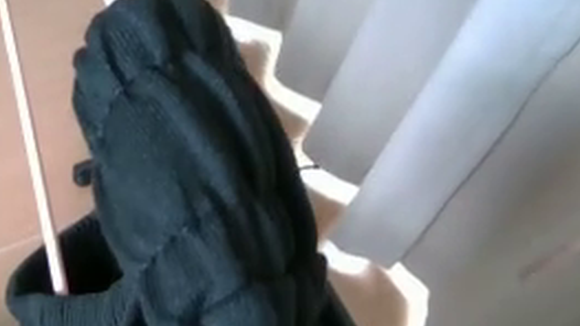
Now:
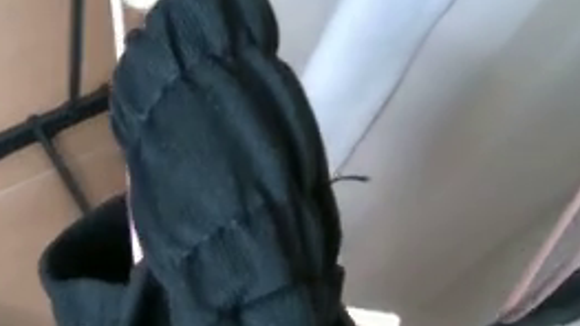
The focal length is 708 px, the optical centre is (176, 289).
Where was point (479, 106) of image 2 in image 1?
out of view
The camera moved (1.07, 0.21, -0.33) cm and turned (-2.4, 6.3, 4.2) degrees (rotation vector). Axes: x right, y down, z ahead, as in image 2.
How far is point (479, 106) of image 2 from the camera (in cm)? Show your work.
Match in image 1: out of view, so can't triangulate
Depth by eye ≈ 88.4 cm
